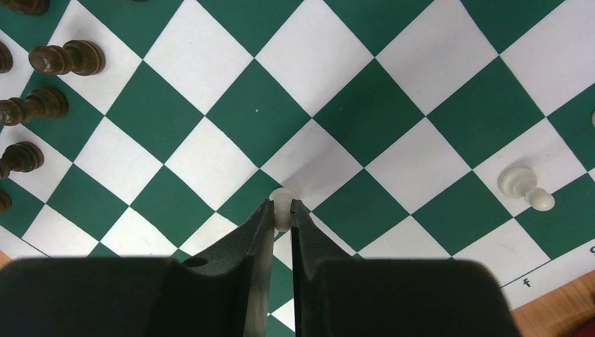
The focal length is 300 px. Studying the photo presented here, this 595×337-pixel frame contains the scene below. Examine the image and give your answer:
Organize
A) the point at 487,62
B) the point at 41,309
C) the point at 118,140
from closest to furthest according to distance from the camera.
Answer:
the point at 41,309
the point at 487,62
the point at 118,140

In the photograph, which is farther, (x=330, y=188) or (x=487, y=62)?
(x=330, y=188)

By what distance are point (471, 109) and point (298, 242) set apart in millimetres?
102

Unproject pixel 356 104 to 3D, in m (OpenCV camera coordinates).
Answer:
(0.028, -0.028, 0.138)

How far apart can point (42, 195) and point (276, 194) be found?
5.45 inches

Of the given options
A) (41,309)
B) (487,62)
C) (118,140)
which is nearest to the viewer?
(41,309)

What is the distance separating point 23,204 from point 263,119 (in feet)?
0.515

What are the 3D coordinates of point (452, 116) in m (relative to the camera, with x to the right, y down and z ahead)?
(0.071, -0.023, 0.136)

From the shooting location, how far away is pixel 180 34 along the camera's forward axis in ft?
0.435

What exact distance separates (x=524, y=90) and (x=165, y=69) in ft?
0.524

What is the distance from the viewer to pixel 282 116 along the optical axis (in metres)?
0.142

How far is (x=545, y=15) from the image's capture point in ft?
0.387

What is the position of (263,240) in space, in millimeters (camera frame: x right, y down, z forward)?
(-10, 24, 98)

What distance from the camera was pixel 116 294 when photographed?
3.1 centimetres

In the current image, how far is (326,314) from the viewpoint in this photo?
3.1 centimetres

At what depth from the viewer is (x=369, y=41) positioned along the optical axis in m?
0.127

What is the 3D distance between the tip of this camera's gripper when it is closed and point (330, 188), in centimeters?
2.7

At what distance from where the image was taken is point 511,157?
0.141 m

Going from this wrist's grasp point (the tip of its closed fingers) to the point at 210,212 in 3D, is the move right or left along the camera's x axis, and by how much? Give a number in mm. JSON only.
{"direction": "left", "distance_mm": 41}

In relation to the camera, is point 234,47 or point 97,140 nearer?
point 234,47

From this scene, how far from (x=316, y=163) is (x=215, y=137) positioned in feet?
0.169

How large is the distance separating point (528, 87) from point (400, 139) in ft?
0.185

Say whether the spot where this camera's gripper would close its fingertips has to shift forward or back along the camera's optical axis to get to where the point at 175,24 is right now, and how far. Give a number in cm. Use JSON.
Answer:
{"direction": "back", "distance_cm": 1.8}

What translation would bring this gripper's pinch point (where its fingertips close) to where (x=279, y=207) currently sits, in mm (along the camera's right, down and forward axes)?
(-2, 1, 3)

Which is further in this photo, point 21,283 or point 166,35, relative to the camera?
point 166,35

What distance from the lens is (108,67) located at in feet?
0.462

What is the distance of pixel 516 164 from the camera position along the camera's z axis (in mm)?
143
